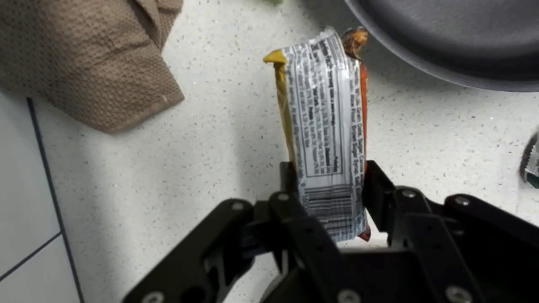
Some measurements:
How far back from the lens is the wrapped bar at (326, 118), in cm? about 14.5 cm
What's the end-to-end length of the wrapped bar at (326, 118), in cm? about 10.3 cm
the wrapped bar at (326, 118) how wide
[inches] about 1.5 in
